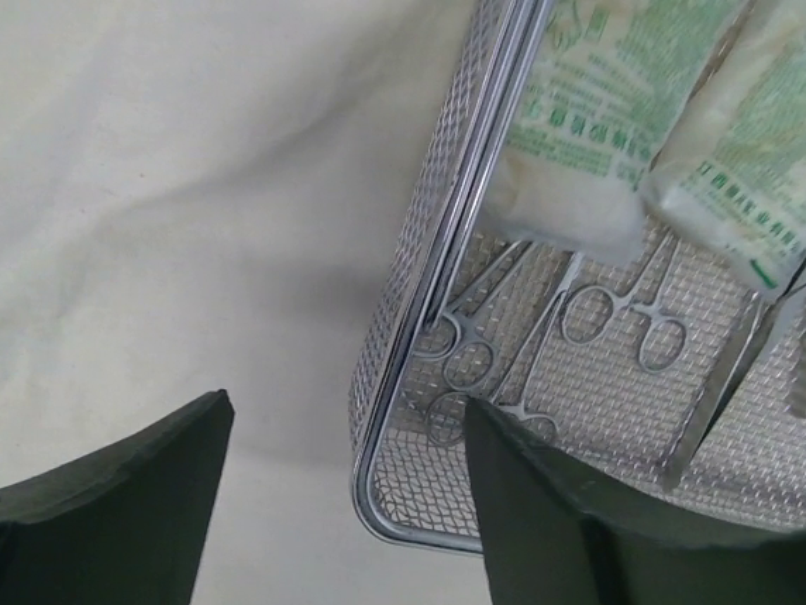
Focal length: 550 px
Q: Need the left-right offset of the green-white packet at x=733, y=182 wrt the fingertips. Roughly is fine. Spell it out.
A: one hundred sixty-four millimetres right
Q: Approach-axis distance from fingertips to the green-white packet at x=733, y=182, please. Roughly is fine. Spell it out.
A: one hundred twenty-six millimetres
